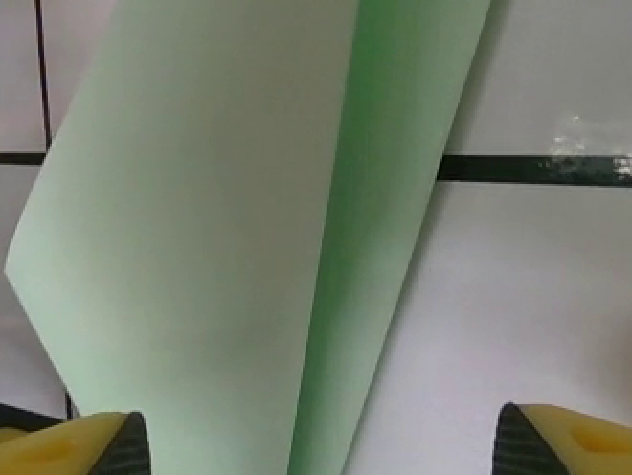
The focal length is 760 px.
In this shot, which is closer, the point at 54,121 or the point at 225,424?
the point at 225,424

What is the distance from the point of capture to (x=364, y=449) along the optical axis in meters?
0.140

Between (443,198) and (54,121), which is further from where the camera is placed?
(54,121)

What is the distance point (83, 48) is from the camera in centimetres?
19.7

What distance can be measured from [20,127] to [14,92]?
1.1 cm

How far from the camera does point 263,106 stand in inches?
4.54

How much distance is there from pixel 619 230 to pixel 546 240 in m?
0.011

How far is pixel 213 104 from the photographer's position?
118 millimetres

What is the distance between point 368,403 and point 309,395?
12mm

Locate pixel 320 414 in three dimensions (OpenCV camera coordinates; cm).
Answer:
(0.1, 3.2, 14.2)

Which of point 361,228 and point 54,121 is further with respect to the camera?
point 54,121

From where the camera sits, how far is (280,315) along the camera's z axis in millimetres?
125

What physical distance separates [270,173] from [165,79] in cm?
2.3

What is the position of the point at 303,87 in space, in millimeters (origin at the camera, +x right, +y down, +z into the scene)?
(-2, -23, 113)

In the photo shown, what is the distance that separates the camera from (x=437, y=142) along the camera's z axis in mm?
116

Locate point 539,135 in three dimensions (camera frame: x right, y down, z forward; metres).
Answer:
(0.031, -0.014, 0.105)

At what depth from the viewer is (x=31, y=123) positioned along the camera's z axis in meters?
0.227

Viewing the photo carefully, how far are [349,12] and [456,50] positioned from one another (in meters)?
0.017

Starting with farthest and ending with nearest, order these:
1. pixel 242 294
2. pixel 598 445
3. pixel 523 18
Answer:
pixel 242 294 → pixel 523 18 → pixel 598 445

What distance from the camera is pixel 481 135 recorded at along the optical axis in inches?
4.39

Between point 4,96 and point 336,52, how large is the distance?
16.7 centimetres

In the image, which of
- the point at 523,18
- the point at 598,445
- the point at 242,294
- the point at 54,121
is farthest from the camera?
the point at 54,121

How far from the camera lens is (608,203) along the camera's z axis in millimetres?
99
